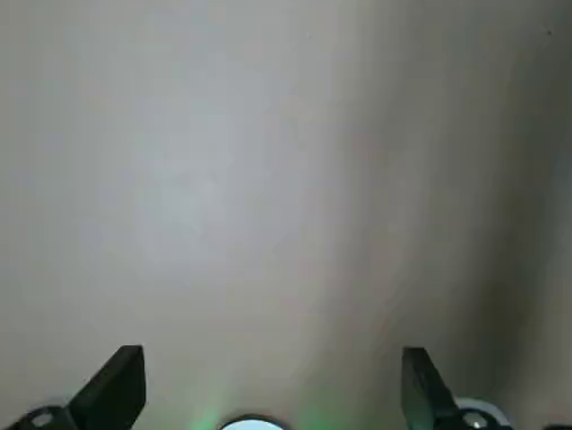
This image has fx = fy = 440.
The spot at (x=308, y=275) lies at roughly 64 centimeters from the camera.
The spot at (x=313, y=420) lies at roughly 71 centimeters from the camera.
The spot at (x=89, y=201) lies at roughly 61 centimeters from the camera.
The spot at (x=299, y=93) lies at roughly 56 centimeters from the camera.
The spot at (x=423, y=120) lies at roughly 57 centimeters from the camera.
